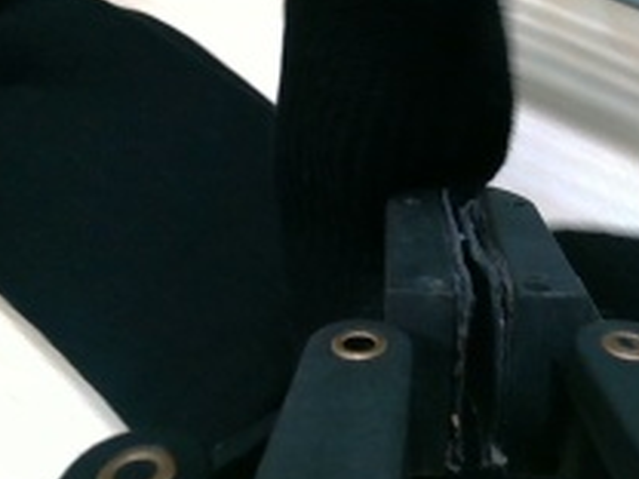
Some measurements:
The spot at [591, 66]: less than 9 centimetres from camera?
no
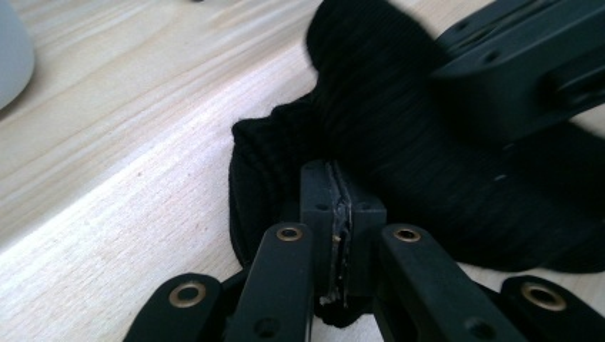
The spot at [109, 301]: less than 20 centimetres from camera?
yes
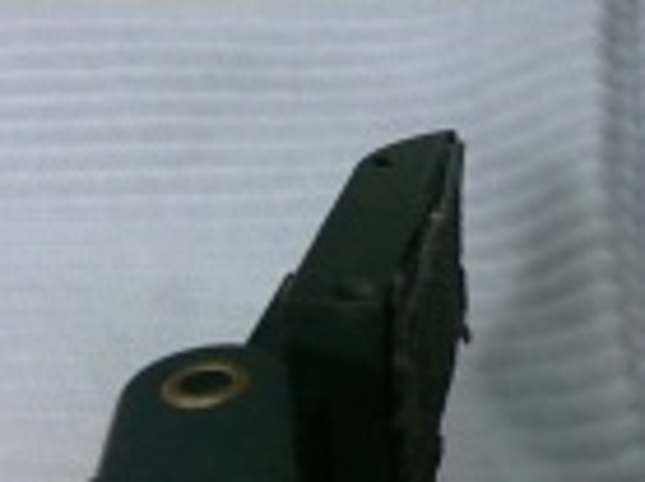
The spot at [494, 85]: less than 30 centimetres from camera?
yes
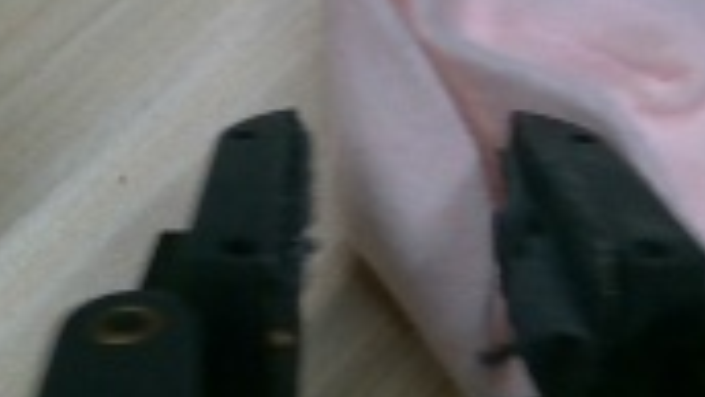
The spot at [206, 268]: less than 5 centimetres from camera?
no
